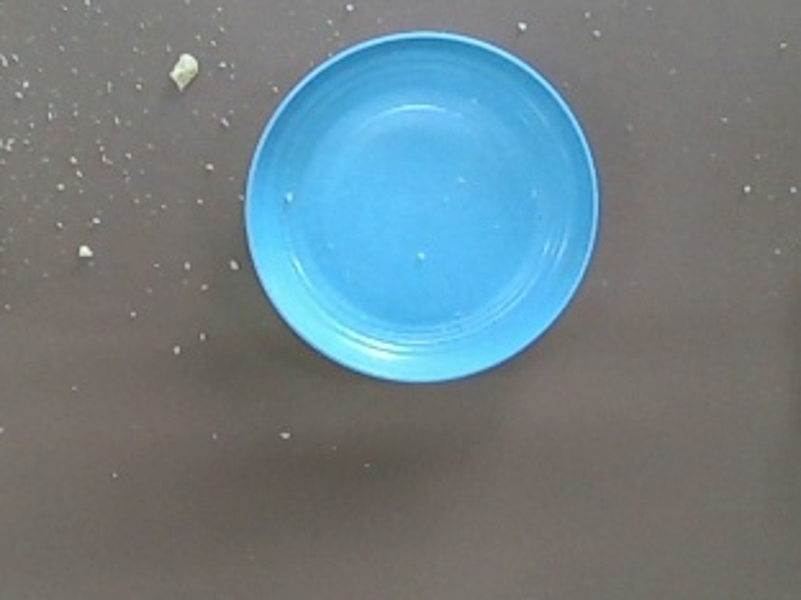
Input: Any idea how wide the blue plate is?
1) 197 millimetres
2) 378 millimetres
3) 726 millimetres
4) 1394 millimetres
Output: 1
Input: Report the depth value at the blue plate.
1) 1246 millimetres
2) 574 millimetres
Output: 2
